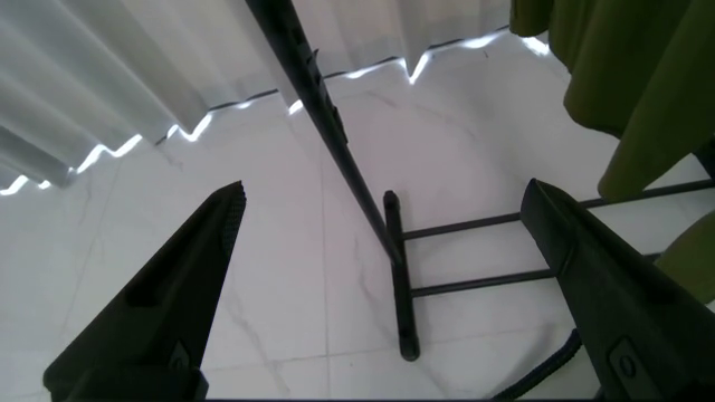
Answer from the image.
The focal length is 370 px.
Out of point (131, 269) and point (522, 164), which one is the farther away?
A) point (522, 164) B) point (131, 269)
B
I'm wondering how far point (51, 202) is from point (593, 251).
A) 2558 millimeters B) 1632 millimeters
B
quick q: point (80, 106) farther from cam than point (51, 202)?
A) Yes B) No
B
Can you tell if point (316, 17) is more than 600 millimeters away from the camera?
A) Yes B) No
A
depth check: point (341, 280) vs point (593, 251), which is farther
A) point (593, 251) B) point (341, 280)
B
